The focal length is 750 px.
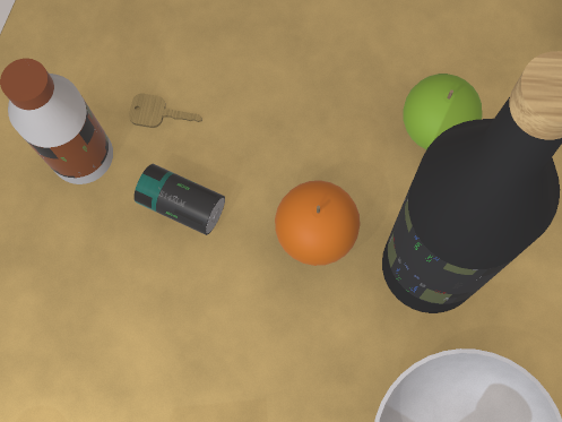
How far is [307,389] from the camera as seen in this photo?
548 millimetres

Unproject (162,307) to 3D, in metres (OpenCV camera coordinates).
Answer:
(-0.090, 0.073, 0.570)

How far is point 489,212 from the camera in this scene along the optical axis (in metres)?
0.361

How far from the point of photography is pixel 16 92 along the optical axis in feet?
1.583

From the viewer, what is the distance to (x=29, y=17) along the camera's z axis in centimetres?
64.6

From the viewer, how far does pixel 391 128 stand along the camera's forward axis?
60.8cm

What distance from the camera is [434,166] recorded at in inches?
15.10

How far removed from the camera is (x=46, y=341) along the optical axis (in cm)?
56.5

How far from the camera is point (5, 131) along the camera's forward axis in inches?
24.25

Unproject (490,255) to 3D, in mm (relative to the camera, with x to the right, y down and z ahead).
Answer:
(109, 23, 386)

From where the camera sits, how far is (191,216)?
56.0 centimetres

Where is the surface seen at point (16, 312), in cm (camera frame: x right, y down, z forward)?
(-20.0, 7.7, 57.2)
